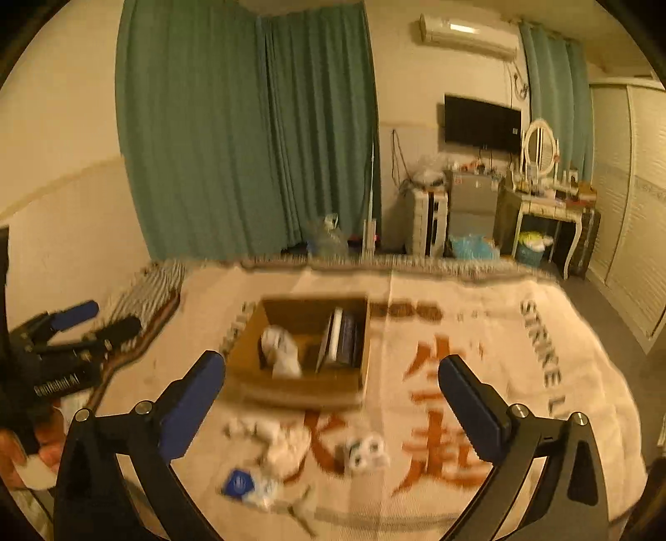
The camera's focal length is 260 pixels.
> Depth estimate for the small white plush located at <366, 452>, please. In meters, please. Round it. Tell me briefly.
The camera is separated from the small white plush located at <366, 452> by 0.30m.
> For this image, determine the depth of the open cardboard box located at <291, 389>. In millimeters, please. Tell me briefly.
Along the camera's viewing axis, the open cardboard box located at <291, 389> is 359mm out.
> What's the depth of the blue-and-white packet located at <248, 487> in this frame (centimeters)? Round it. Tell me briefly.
From where the picture was taken, the blue-and-white packet located at <248, 487> is about 26cm away.
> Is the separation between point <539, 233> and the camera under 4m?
yep
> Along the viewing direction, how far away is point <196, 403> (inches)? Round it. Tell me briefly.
The distance between the lens and point <196, 403> is 3in.
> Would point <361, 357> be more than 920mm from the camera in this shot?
nope
